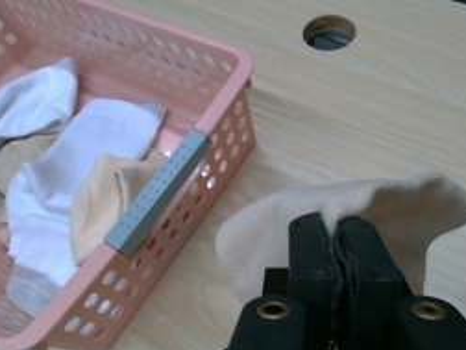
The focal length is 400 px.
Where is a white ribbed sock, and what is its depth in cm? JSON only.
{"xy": [113, 128], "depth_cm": 32.5}
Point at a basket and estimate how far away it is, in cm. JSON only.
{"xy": [145, 60], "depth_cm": 31.1}
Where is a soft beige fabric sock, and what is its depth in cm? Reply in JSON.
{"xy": [102, 215], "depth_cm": 26.7}
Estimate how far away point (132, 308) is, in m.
0.26
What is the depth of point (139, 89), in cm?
35.2
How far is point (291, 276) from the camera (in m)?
0.08
